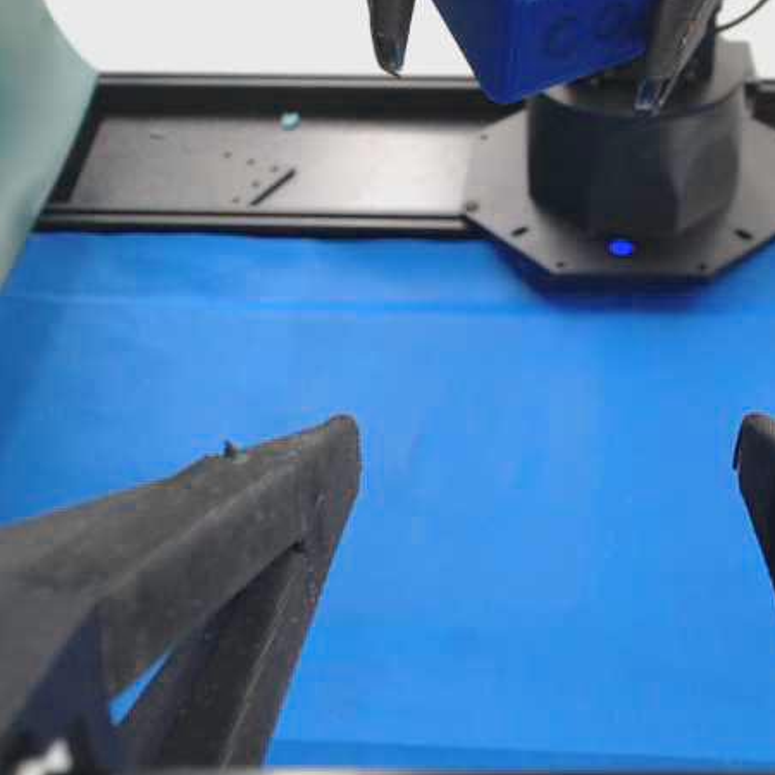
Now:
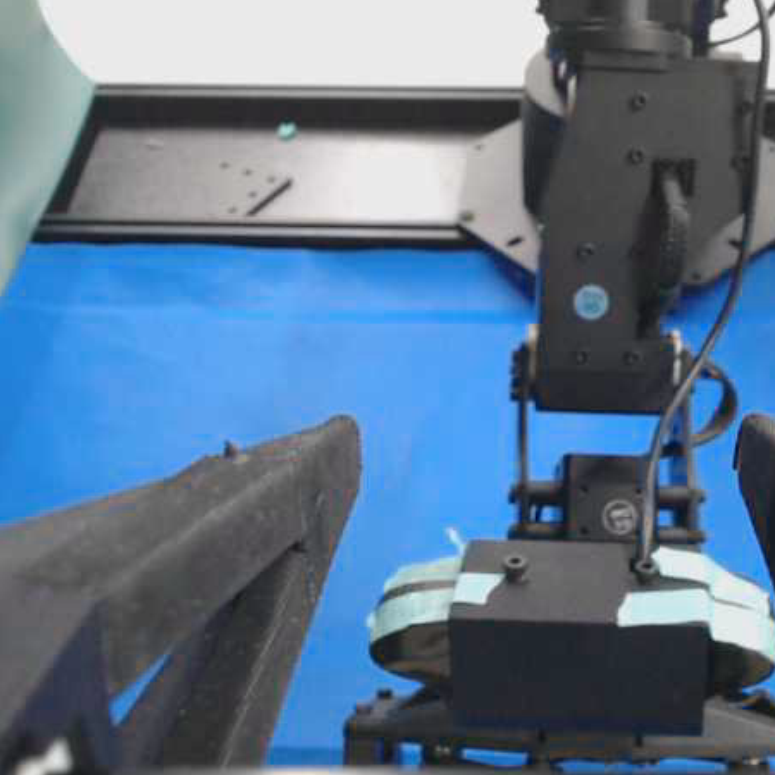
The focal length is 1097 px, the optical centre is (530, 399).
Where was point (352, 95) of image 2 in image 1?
[355, 84]
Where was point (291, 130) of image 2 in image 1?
[295, 119]
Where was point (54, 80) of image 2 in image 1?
[54, 67]
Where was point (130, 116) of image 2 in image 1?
[132, 105]
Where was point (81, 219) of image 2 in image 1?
[83, 209]
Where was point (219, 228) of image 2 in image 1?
[223, 217]
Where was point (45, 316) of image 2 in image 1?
[47, 305]
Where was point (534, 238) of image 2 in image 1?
[540, 228]
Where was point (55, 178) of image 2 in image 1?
[58, 167]
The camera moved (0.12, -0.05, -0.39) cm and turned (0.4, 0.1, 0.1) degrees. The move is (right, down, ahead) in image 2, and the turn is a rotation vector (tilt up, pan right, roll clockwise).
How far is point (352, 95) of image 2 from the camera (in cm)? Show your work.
Match in image 1: (355, 84)
Lens distortion: small
Without the rotation = (355, 84) rotated by (-0.4, -0.1, -0.1) degrees = (353, 92)
Disparity in y = 92 − 95 = -3 px, too small to triangulate
Estimated depth ≈ 76.4 cm
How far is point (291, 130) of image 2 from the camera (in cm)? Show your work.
Match in image 1: (295, 119)
Lens distortion: small
Without the rotation = (295, 119) rotated by (-0.4, -0.1, -0.1) degrees = (293, 127)
Disparity in y = 127 − 130 = -3 px, too small to triangulate
Estimated depth ≈ 76.1 cm
